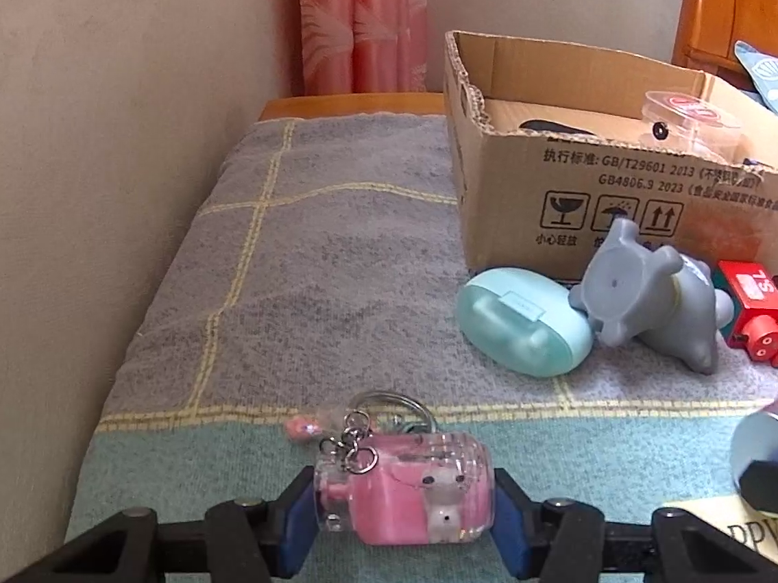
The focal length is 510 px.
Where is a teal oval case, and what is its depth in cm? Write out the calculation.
Position in the image: (516, 316)
Endpoints: (461, 290), (588, 353)
Size in the image = √((588 - 461)² + (353 - 290)²) = 142 px
True size ≈ 5.8 cm
Depth = focal length · true size / size in the image = 510 · 5.8 / 142 = 20.8 cm
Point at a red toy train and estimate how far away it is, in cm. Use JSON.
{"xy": [772, 322], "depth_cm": 19.4}
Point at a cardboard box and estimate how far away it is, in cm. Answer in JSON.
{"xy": [539, 201], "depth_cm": 20.1}
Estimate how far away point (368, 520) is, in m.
0.13
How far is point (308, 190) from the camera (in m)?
0.29
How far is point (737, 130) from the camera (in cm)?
30.2
